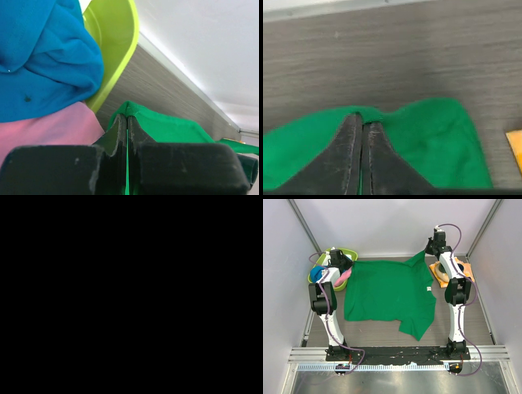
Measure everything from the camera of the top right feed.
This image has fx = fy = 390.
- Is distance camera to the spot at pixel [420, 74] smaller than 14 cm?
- no
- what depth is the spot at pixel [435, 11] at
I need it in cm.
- 30.6 cm
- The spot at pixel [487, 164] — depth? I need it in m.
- 0.290 m
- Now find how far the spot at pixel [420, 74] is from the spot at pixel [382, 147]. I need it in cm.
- 20.3 cm
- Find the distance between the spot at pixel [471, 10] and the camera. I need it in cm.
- 29.9 cm
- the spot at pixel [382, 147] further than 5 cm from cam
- yes
